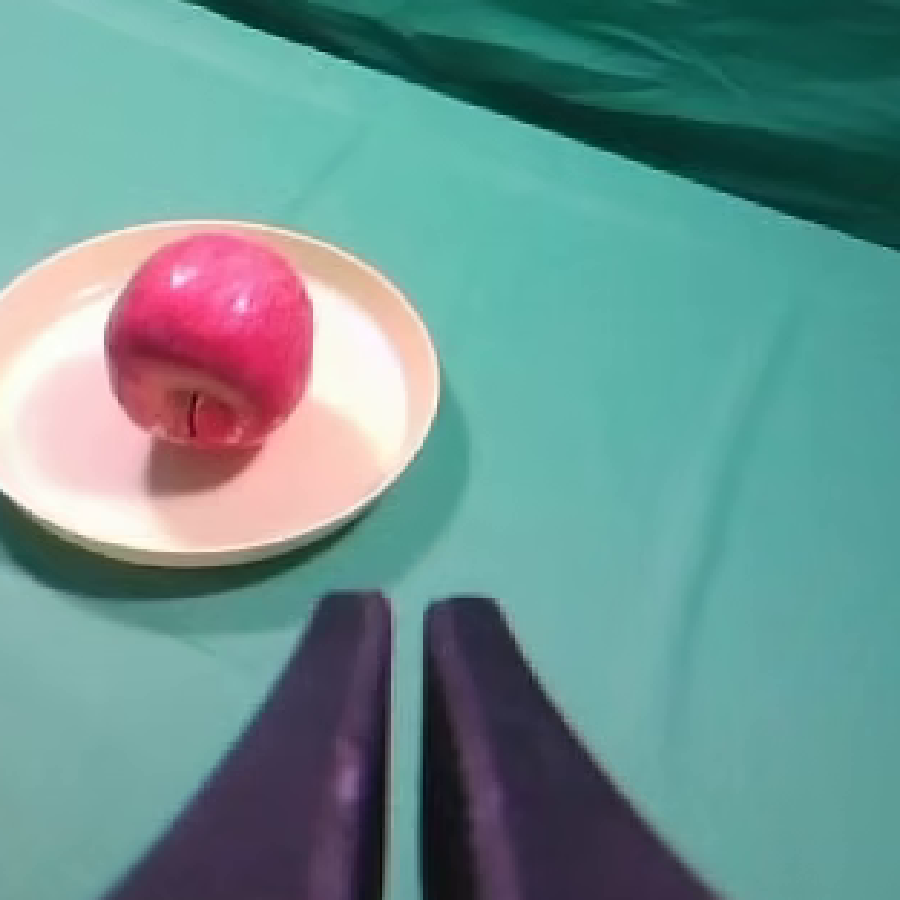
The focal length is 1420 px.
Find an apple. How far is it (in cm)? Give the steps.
Position in the image: (211, 329)
Edges: (208, 231), (208, 447)
Span in the image = 447 - 231 = 216 px
Actual span ~ 7.9 cm
Depth = focal length * actual span / span in the image = 1420 * 7.9 / 216 = 51.9 cm
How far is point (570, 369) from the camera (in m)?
0.60
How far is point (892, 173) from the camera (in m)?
0.70
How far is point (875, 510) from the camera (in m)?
0.55
